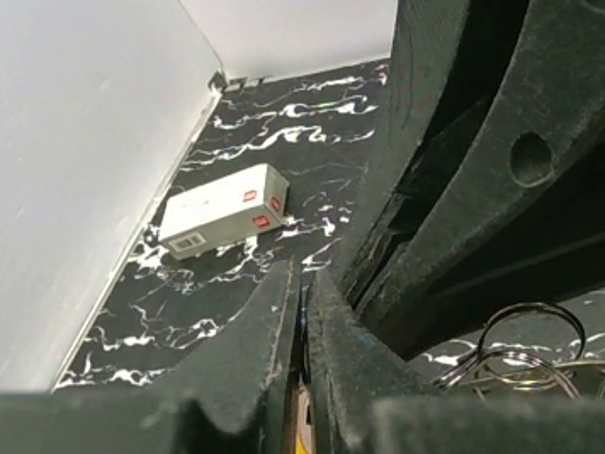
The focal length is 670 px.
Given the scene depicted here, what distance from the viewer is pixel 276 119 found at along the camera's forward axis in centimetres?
71.3

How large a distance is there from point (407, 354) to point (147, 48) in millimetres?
673

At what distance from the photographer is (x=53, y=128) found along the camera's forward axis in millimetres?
652

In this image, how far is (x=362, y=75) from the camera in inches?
27.16

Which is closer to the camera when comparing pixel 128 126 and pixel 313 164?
pixel 313 164

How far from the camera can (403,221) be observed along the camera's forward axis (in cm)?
14.4

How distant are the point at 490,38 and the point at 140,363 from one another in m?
0.495

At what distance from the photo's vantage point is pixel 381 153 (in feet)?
0.470

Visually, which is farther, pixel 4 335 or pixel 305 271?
pixel 4 335

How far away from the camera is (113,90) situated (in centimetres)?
71.4

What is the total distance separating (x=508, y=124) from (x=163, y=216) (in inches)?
21.25

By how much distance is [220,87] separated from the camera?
32.76 inches

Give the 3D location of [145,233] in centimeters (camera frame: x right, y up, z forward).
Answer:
(-16.2, -0.7, 69.1)

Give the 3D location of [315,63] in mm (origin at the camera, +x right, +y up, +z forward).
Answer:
(15, 186, 754)

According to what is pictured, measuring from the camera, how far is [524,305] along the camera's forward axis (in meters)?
0.161

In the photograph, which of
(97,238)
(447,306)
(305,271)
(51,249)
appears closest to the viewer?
(447,306)

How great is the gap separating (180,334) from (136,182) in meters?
0.231
